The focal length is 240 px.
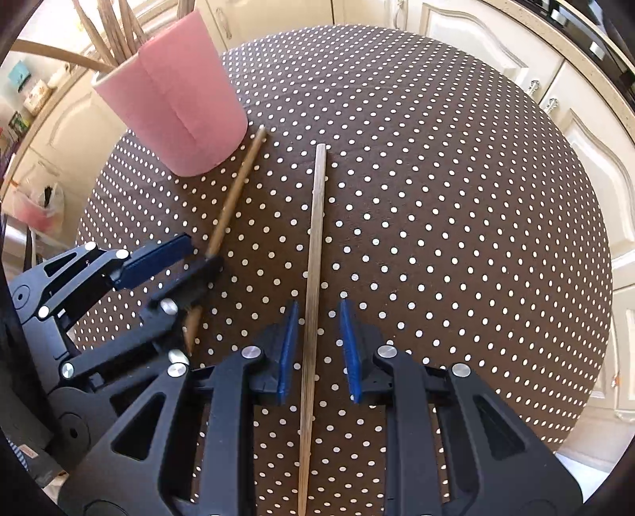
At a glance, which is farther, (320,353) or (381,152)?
(381,152)

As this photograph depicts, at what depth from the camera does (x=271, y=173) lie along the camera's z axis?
0.152 m

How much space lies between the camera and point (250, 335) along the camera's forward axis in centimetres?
12.5

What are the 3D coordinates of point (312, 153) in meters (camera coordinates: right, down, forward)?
(-0.004, -0.060, 0.153)

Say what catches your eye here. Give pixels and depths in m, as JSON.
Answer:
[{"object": "round table", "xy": [457, 167], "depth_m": 0.139}, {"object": "paler chopstick", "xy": [316, 246], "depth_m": 0.134}]

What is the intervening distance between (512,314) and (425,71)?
0.215m

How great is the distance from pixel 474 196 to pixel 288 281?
128 mm

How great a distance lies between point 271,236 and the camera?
140 mm

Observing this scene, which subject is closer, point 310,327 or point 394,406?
point 394,406

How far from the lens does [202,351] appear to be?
0.125 m

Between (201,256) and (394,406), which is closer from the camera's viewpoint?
(394,406)

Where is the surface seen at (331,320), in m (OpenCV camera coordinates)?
(0.007, 0.039, 0.123)

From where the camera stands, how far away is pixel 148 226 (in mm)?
154

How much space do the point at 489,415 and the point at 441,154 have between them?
0.505 ft

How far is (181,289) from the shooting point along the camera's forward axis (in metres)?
0.115

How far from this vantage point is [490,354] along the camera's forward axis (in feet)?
0.344

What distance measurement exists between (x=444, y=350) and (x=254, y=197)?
0.143 meters

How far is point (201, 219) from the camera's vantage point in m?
0.149
